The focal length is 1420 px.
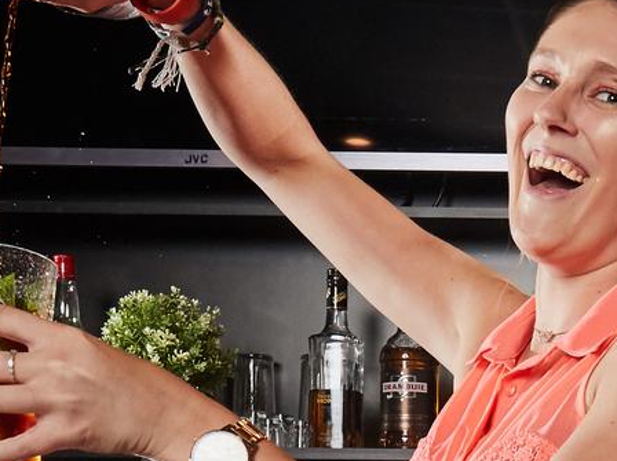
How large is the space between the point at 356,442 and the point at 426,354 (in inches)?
7.3

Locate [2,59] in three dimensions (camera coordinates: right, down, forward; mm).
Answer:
(-546, -305, 2547)

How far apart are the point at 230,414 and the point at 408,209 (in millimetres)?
1497

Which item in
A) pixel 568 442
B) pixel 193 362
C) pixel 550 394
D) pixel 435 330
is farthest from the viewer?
pixel 193 362

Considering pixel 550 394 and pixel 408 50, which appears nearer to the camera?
pixel 550 394

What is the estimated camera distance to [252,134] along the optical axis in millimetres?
1423

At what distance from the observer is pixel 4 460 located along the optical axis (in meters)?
0.80

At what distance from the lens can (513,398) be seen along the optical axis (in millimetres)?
1332

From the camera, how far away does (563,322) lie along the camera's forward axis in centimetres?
136

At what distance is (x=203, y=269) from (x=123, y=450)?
5.96ft

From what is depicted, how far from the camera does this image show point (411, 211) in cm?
236

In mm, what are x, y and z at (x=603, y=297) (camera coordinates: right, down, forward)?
(268, 61, 1290)

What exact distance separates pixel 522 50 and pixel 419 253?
111 cm

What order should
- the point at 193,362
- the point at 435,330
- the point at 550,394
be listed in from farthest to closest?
1. the point at 193,362
2. the point at 435,330
3. the point at 550,394

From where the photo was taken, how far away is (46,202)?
2.44 meters

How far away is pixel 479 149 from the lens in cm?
249

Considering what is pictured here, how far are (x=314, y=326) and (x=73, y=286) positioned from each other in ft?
1.47

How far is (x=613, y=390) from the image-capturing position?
1.09 meters

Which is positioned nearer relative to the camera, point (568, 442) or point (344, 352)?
point (568, 442)

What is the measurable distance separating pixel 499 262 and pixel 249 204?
472 mm

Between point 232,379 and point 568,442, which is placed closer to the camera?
point 568,442

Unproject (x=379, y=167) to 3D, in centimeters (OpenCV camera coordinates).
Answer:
(12, -11, 247)

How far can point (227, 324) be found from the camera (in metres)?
2.62
